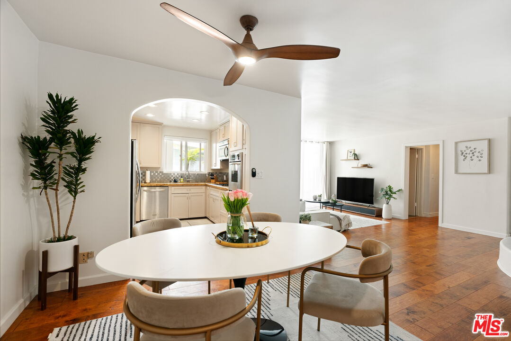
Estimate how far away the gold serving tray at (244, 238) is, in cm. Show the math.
Opposite edges: (215, 239), (269, 236)
Real size ≈ 35.6 cm
Size in pixels = √((269 - 215)² + (239 - 236)²) = 54 px
Focal length ≈ 240 px
Depth = focal length × real size / size in pixels = 240 × 35.6 / 54 = 158.2 cm
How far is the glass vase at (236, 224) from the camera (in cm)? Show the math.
Opposite edges: (236, 212), (234, 239)
Real size ≈ 18.0 cm
Size in pixels = √((236 - 234)² + (239 - 212)²) = 27 px
Depth = focal length × real size / size in pixels = 240 × 18.0 / 27 = 160.0 cm
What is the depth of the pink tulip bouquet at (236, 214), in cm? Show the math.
Opposite edges: (239, 189), (228, 238)
Real size ≈ 34.0 cm
Size in pixels = √((239 - 228)² + (238 - 189)²) = 50 px
Depth = focal length × real size / size in pixels = 240 × 34.0 / 50 = 163.2 cm
